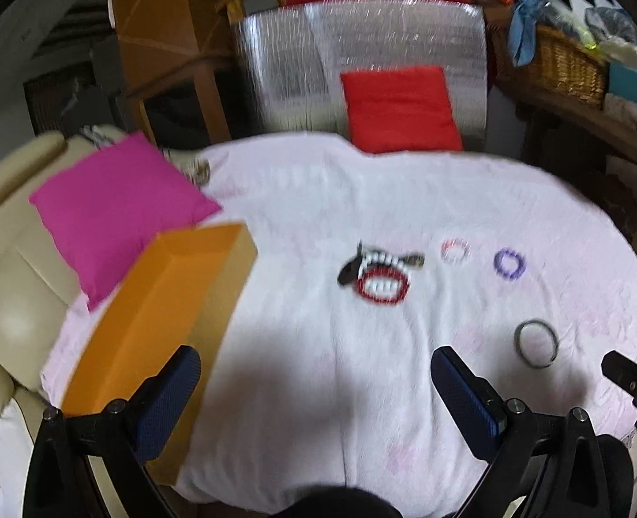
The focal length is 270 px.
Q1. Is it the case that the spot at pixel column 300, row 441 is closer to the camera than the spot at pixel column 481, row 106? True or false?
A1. true

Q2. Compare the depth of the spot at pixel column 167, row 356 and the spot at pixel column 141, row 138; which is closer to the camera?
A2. the spot at pixel column 167, row 356

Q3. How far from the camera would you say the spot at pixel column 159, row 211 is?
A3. 20.2 in

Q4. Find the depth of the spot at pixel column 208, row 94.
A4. 31.9 in

